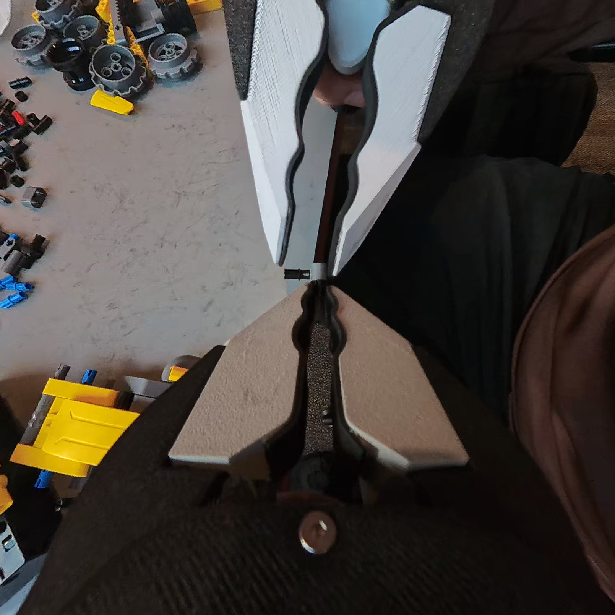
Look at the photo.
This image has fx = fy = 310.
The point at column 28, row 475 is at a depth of 6 in.
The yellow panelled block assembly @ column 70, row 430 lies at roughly 6 in from the camera.
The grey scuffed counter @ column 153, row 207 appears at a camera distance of 9 in.
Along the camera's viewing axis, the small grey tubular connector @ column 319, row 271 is 6 in out.
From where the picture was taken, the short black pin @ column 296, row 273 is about 6 in away.
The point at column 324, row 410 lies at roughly 6 in from the camera.
